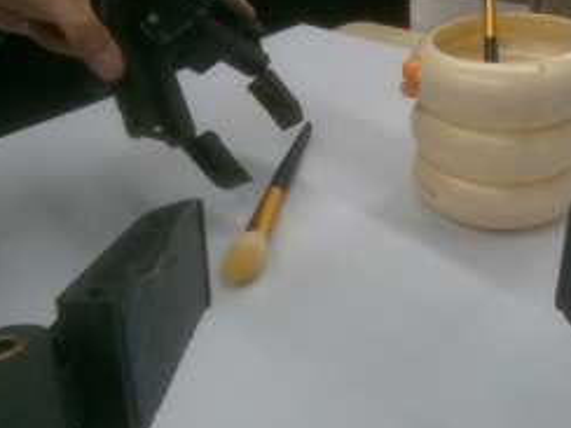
[INFO] true distance the spot at pixel (551,146) to the cream ringed holder at pixel (508,134): 0.023 m.
[INFO] true distance the spot at pixel (274,293) to the makeup brush at pixel (267,214): 0.059 m.
[INFO] Euclidean distance the spot at pixel (436,167) to the spot at pixel (352,272): 0.076 m.
[INFO] the makeup brush at pixel (267,214) observed depth: 0.315 m.
[INFO] the cream ringed holder at pixel (508,134) vs the spot at pixel (436,167) closest: The cream ringed holder at pixel (508,134).
[INFO] range to the spot at pixel (274,293): 0.274 m.
